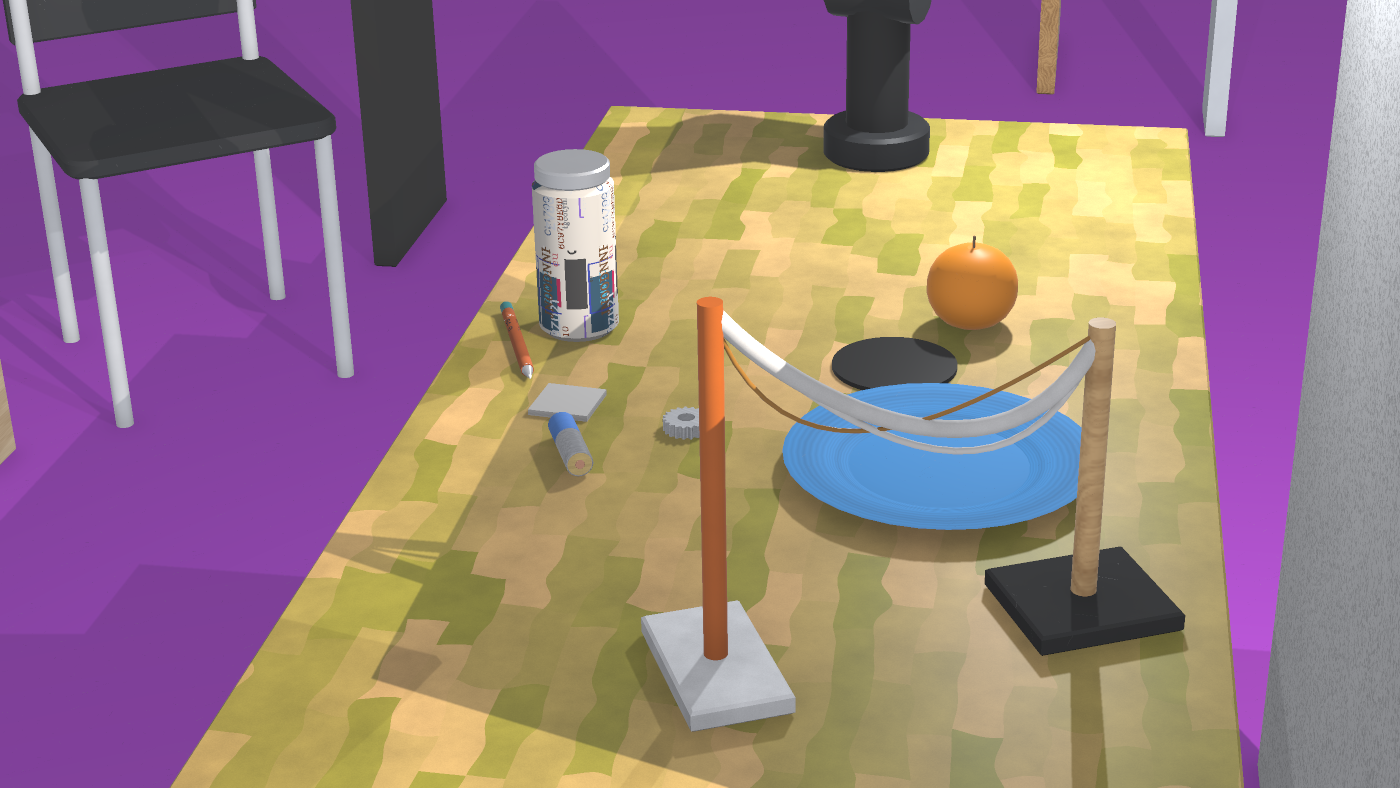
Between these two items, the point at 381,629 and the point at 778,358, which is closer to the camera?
the point at 778,358

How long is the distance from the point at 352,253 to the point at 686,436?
2612mm

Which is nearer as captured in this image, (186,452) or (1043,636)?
(1043,636)

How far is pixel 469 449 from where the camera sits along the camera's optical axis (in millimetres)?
1674

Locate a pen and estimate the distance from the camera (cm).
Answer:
(517, 339), 182.9 cm

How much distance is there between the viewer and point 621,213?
2.116m

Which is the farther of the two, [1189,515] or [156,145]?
[156,145]

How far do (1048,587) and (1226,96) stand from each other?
3.421 metres

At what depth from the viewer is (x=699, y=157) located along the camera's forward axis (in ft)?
7.400

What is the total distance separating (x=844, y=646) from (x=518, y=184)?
3.195 meters

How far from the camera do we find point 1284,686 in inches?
95.36

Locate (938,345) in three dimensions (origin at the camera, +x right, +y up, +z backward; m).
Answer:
(0.201, 0.041, -1.820)

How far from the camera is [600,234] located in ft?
5.932

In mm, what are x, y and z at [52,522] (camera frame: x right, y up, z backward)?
(-975, -194, -3256)

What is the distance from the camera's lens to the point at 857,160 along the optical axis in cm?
220.3

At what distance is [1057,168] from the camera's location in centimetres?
220.8

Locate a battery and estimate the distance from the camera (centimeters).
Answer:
(570,444), 163.4 centimeters

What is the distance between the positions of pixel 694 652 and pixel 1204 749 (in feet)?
1.056

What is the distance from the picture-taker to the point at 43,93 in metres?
3.642
